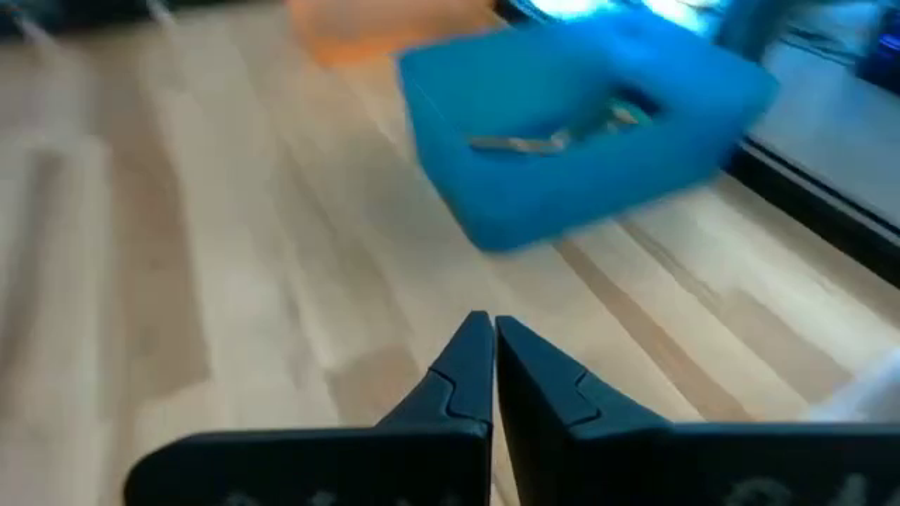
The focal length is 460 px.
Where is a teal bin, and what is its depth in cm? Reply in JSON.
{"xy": [511, 83], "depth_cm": 30.4}
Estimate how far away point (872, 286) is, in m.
0.232
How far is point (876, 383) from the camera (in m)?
0.197
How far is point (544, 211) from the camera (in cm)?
23.0
